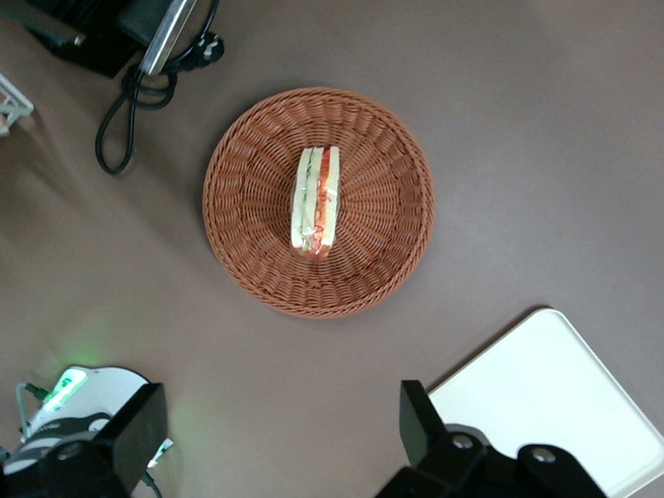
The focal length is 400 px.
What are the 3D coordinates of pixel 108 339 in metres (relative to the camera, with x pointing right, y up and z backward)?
(-0.346, -0.130, -0.610)

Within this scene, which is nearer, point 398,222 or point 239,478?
point 398,222

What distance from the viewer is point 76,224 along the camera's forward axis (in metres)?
0.571

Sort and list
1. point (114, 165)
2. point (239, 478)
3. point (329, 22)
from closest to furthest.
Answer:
point (329, 22), point (114, 165), point (239, 478)

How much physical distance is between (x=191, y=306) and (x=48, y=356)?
0.790 ft

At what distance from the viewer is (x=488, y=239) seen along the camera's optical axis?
0.580 m

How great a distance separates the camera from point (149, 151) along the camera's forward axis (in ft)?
1.801

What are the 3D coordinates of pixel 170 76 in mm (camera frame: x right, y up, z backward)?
(-214, 232, -520)

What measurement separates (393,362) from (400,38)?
1.506ft

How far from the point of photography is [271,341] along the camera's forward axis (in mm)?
613

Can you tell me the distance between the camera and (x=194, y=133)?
0.544 meters

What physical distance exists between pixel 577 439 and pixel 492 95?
0.558 m

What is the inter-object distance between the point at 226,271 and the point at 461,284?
1.133 feet

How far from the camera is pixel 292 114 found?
1.672ft

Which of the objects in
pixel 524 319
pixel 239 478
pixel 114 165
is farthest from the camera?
pixel 239 478

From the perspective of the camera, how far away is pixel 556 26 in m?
0.518

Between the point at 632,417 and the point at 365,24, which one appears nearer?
the point at 365,24

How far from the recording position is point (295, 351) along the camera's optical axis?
617mm

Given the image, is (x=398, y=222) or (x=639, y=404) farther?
(x=639, y=404)

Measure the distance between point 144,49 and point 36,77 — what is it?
0.153 meters

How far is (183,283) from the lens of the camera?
0.592 metres

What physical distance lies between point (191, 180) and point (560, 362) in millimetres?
617

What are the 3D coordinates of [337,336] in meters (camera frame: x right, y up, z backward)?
(0.004, -0.125, -0.612)
